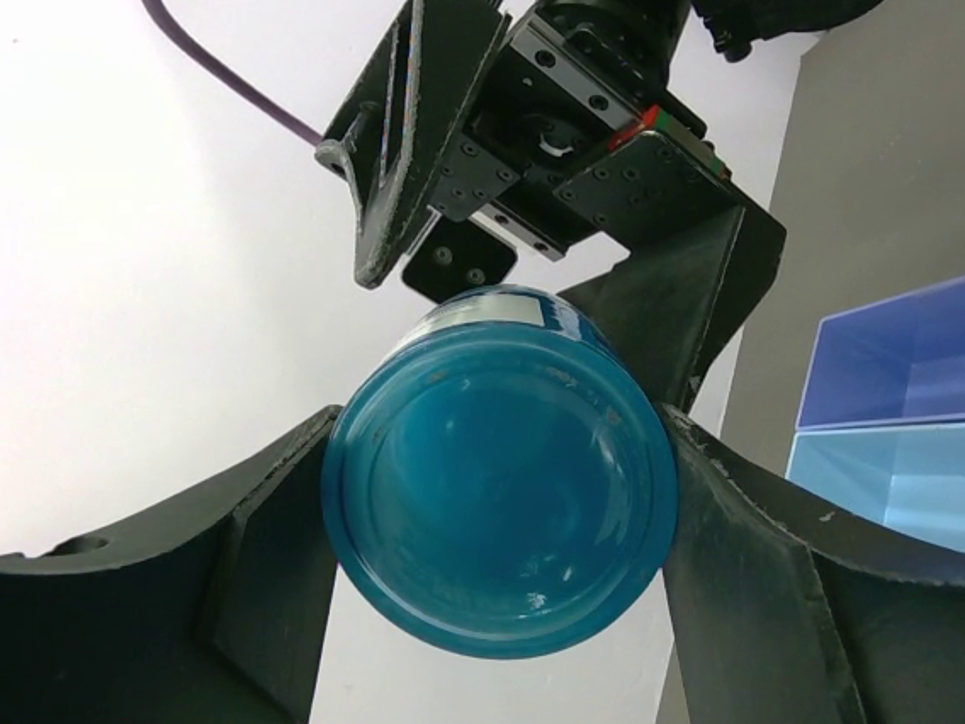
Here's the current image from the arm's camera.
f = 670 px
how wide would u say the bottle at (x=503, y=485) is
0.06 meters
Not the pixel distance, the real one: how far is the light blue bin at (x=948, y=485) from the bottle at (x=503, y=485)?
0.35 meters
The light blue bin at (x=948, y=485) or the bottle at (x=503, y=485), which one's closer?
the bottle
